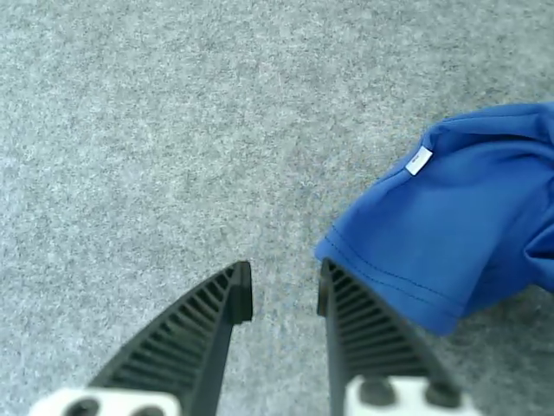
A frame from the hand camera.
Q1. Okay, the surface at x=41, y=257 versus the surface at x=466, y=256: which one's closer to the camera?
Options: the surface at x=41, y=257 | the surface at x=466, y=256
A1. the surface at x=466, y=256

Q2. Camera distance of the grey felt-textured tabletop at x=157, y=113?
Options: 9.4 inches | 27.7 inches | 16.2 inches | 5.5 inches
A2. 9.4 inches

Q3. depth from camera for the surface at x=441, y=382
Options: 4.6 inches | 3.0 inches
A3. 3.0 inches

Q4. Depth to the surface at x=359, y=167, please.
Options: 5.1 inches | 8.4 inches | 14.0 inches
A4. 8.4 inches

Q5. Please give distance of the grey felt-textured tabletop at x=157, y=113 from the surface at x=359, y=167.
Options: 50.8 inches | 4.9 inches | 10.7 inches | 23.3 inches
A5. 4.9 inches

